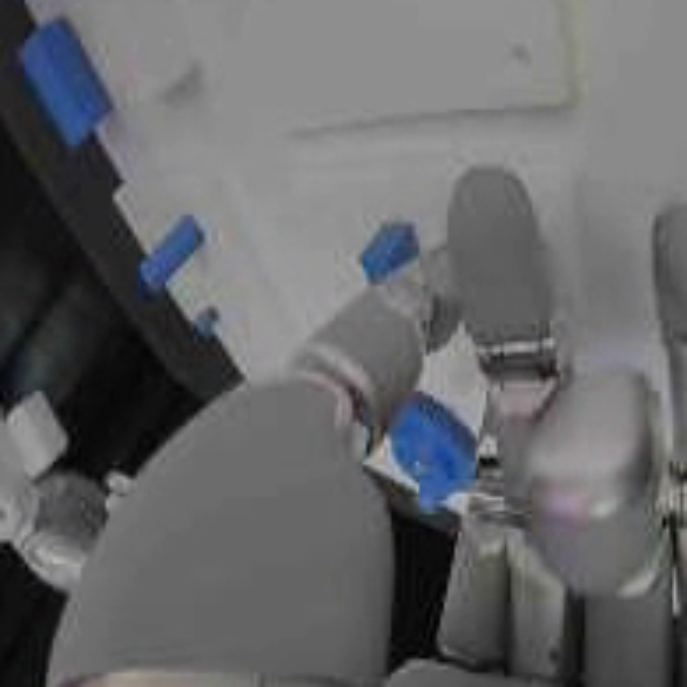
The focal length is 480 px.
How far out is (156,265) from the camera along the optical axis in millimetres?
246

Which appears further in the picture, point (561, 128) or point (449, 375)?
point (449, 375)

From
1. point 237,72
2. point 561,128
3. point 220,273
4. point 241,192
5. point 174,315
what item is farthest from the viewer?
point 174,315

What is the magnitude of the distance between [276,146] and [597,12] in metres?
0.133

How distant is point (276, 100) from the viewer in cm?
16.7

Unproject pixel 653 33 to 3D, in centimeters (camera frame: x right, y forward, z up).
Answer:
(6.4, 8.0, 5.6)

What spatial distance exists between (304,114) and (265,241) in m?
0.093

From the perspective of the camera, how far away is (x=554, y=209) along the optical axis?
11.6 centimetres

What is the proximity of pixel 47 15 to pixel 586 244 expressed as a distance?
0.330 metres

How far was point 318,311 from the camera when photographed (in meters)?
0.253

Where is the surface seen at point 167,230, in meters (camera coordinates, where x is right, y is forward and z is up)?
(-0.117, 0.302, 0.060)

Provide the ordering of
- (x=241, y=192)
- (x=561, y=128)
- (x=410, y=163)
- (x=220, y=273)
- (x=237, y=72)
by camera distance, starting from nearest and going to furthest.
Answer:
(x=561, y=128) < (x=410, y=163) < (x=237, y=72) < (x=241, y=192) < (x=220, y=273)

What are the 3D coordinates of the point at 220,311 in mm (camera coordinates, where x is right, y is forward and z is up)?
(-89, 339, 19)

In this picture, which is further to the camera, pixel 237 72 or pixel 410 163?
pixel 237 72

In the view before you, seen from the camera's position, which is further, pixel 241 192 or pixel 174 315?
pixel 174 315

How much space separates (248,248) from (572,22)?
0.197m

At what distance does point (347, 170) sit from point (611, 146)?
90mm

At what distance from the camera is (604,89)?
3.75 inches

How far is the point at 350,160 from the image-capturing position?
16.6cm

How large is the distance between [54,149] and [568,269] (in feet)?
1.678

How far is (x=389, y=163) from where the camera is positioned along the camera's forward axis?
15.1 cm

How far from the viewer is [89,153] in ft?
1.226

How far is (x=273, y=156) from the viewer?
19.7 cm
